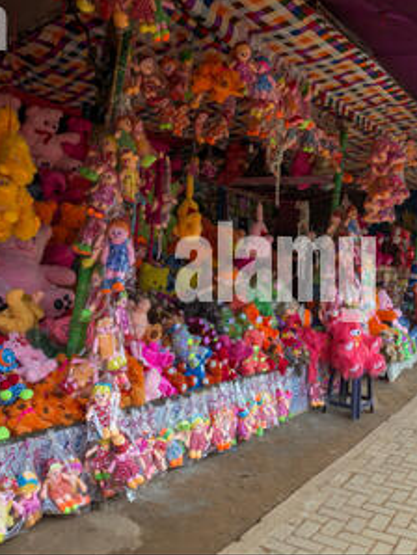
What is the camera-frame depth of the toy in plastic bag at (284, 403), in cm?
470.9
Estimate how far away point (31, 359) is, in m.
2.955
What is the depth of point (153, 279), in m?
4.457
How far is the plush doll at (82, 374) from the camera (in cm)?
294.5
